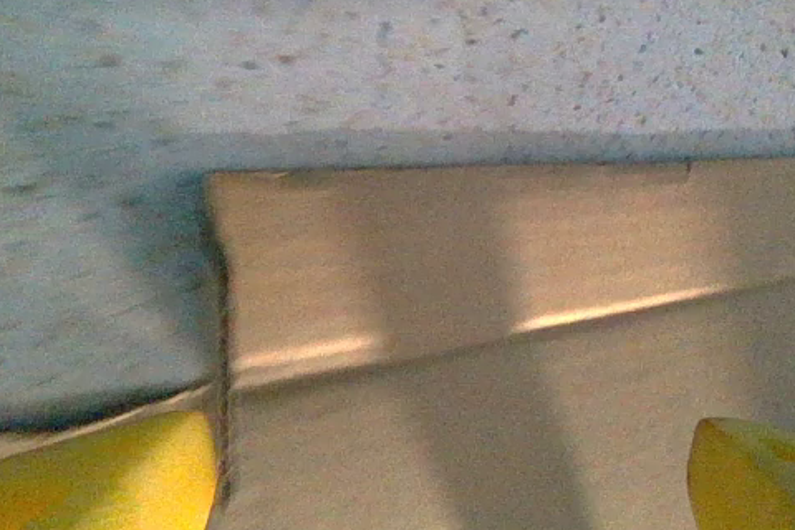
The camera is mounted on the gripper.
Prompt: How far forward is the cardboard near (570, 245), measured from the fingertips along where the gripper points?
A) 0.106m B) 0.955m C) 0.458m D) 0.220m
Response: A) 0.106m

Prompt: Estimate the left/right move needed to align the gripper with the cardboard near (570, 245).
A) 0.037m right B) 0.037m left
Response: A) 0.037m right

